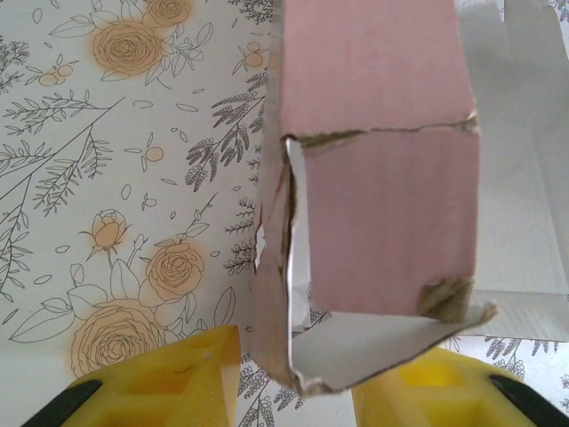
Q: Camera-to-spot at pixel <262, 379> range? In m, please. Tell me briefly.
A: Estimated at 0.157 meters.
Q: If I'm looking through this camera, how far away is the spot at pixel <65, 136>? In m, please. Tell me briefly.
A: The depth is 0.185 meters.
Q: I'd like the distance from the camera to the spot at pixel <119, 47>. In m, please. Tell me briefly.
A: I'd estimate 0.210 meters.
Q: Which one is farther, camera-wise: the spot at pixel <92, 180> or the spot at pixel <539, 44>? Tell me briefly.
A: The spot at pixel <539, 44> is further.
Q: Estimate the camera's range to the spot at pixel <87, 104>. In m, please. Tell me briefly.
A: It's about 0.193 meters away.
